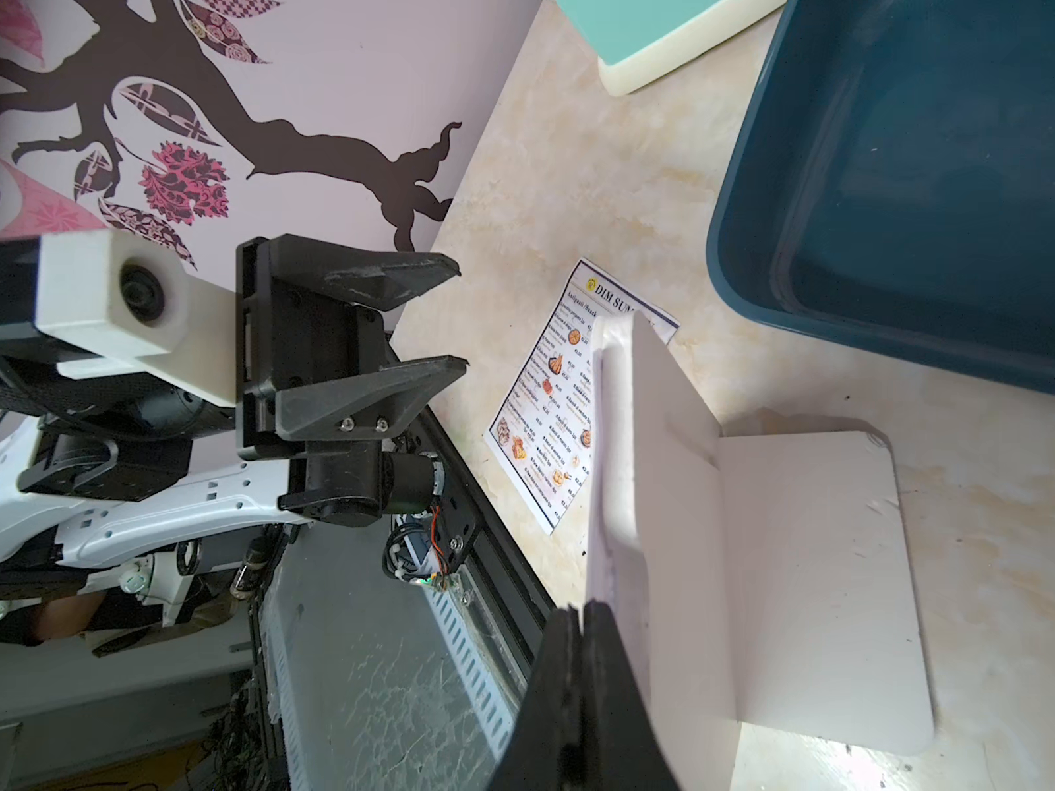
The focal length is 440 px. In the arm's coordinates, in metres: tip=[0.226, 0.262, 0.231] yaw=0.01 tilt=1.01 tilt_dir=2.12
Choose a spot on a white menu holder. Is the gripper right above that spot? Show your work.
White menu holder: at (811, 633)
Going straight down, the gripper lands at: (827, 586)
Offset right in the image ≈ -0.013 m
Offset up in the image ≈ -0.024 m
Image right, in the arm's axes = (cos(yaw), sin(yaw)) = (cos(0.01), sin(0.01)) = (1.000, 0.010)
Image up, in the arm's axes = (-sin(yaw), cos(yaw)) = (-0.010, 1.000)
Move = offset right · image right + offset up · image up = -0.013 · (1.000, 0.010) + (-0.024) · (-0.010, 1.000) = (-0.013, -0.024) m
New position = tip + move = (0.226, 0.262) + (-0.013, -0.024) = (0.213, 0.238) m
Length of the move = √((-0.013)² + (-0.024)²) = 0.027 m
Lined up (within 0.02 m)? 0.027 ≥ 0.02, so no
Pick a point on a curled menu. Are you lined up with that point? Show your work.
Curled menu: at (539, 435)
Going straight down, the gripper lands at: (827, 586)
Offset right in the image ≈ -0.239 m
Offset up in the image ≈ 0.118 m
Image right, in the arm's axes = (cos(yaw), sin(yaw)) = (cos(0.01), sin(0.01)) = (1.000, 0.010)
Image up, in the arm's axes = (-sin(yaw), cos(yaw)) = (-0.010, 1.000)
Move = offset right · image right + offset up · image up = -0.239 · (1.000, 0.010) + 0.118 · (-0.010, 1.000) = (-0.240, 0.116) m
New position = tip + move = (0.226, 0.262) + (-0.240, 0.116) = (-0.014, 0.378) m
Length of the move = √((-0.240)² + 0.116²) = 0.267 m
Lined up (within 0.02 m)? 0.267 ≥ 0.02, so no
